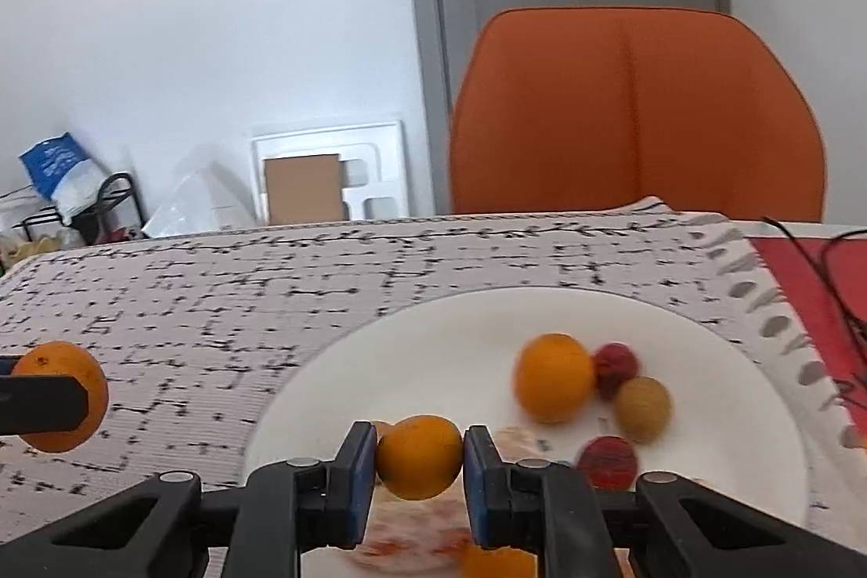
Of the small orange at pixel (553,382) and the white plate at pixel (439,358), the one in front from the camera's view is the small orange.
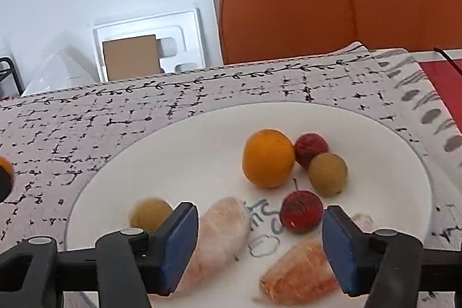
Of the white plate at pixel (193,157) and the small yellow-brown fruit at pixel (326,171), the one in front from the camera's view is the small yellow-brown fruit.
